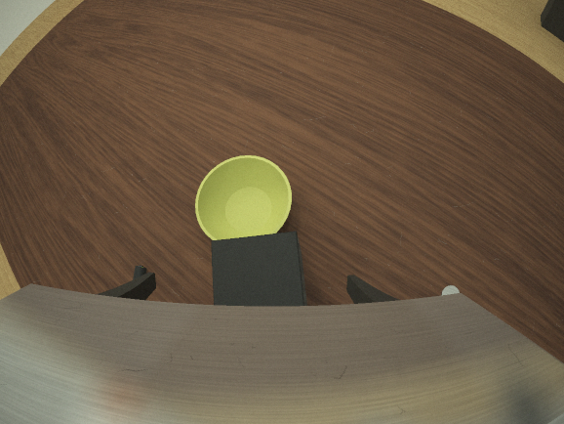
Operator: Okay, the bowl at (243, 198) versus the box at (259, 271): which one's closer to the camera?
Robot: The box
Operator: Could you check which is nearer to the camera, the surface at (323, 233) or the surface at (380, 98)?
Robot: The surface at (323, 233)
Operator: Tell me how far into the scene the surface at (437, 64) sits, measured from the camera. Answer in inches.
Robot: Approx. 14.4 in
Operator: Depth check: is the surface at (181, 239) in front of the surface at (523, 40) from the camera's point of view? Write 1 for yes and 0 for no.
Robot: 1
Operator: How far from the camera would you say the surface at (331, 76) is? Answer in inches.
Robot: Approx. 14.6 in
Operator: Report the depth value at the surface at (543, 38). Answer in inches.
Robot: Approx. 46.0 in
